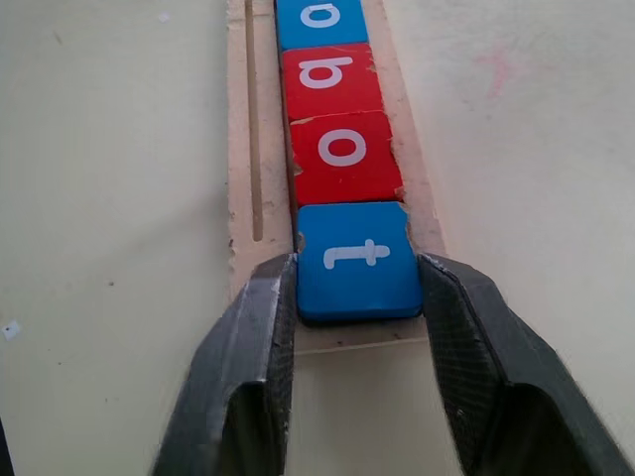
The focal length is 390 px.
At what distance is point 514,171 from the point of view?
0.398 feet

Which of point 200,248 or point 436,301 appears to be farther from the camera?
point 200,248

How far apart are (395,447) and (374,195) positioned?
0.062 m

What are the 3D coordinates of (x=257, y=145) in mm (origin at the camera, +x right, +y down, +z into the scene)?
(-18, -30, 129)

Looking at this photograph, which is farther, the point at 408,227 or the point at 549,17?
the point at 549,17

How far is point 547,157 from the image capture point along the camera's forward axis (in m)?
0.123

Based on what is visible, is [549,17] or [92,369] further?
[549,17]

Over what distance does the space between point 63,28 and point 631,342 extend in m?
0.228

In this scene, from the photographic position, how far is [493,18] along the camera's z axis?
14.8 centimetres

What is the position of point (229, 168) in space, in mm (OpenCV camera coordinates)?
(-27, -22, 125)

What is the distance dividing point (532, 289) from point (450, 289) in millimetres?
47

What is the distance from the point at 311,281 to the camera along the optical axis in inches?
3.81

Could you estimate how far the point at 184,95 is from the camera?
5.46 inches

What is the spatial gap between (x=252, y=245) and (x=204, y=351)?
0.173ft

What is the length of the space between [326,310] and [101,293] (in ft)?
0.224

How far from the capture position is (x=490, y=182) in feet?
0.393

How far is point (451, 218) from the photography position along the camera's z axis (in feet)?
0.379

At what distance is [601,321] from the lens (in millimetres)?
102

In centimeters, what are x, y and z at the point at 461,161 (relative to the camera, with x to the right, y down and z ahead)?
(4.7, -2.4, 12.3)

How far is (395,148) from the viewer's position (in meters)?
0.119

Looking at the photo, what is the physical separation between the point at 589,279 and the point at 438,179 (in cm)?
5.0
